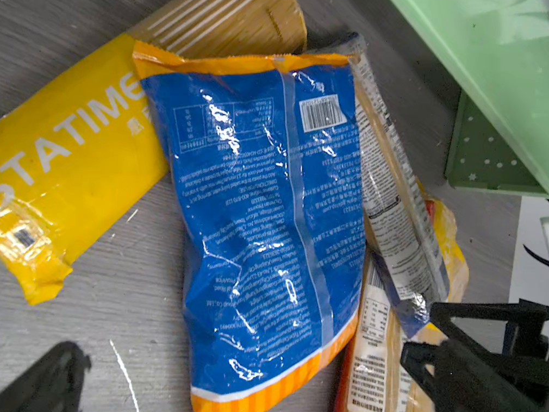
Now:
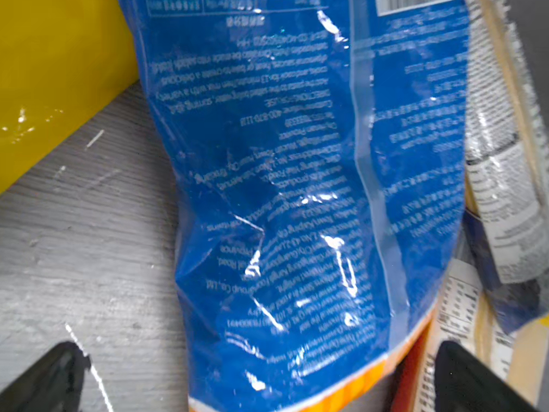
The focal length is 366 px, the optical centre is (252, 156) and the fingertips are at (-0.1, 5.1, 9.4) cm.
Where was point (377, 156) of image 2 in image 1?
[307, 217]
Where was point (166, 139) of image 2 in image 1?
[187, 218]
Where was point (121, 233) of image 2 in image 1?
[146, 276]
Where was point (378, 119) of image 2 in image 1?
[307, 194]
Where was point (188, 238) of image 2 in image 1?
[195, 275]
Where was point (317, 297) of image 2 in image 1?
[274, 308]
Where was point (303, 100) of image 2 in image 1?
[261, 187]
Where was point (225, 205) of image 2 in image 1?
[219, 253]
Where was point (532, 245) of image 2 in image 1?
[416, 271]
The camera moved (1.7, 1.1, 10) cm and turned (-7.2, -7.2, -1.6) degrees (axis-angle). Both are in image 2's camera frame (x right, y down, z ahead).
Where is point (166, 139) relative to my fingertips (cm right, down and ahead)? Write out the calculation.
Same point in image 1: (187, 218)
Lens distortion: small
Corrected for the turn = (187, 218) rotated by (7.2, 7.2, 1.6) degrees = (233, 170)
Disparity in x = 233 - 166 = 67 px
Pixels from centre = 233 - 252 = -19 px
Depth = (focal length * move right - pixels from centre * move ahead) / disparity = (366 * 1.7 - (-19) * 10) / 67 = (622.2 - (-190)) / 67 = 812.2 / 67 = 12.1 cm
Right of the camera = (x - centre x) * depth / focal length = (166 - 252) * 12.1 / 366 = -2.8 cm
Down from the camera = (y - centre y) * depth / focal length = (139 - 156) * 12.1 / 366 = -0.6 cm
Offset = (right, down, depth) - fingertips = (-2.8, -0.6, 12.1) - (-0.1, 5.1, 9.4) = (-2.7, -5.7, 2.7) cm
Would the fingertips close on that exact spot? no
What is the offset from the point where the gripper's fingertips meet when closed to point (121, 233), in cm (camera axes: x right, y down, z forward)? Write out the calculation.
Same point in image 1: (146, 276)
Lens distortion: small
Corrected for the turn = (146, 276) rotated by (7.2, 7.2, 1.6) degrees = (194, 222)
Disparity in x = 194 - 121 = 73 px
Pixels from centre = 194 - 252 = -58 px
Depth = (focal length * move right - pixels from centre * move ahead) / disparity = (366 * 1.7 - (-58) * 10) / 73 = (622.2 - (-580)) / 73 = 1202.2 / 73 = 16.5 cm
Right of the camera ~ -5.9 cm
Down from the camera ~ 3.3 cm
Offset = (right, down, depth) - fingertips = (-5.9, 3.3, 16.5) - (-0.1, 5.1, 9.4) = (-5.8, -1.8, 7.1) cm
Would the fingertips close on that exact spot? no
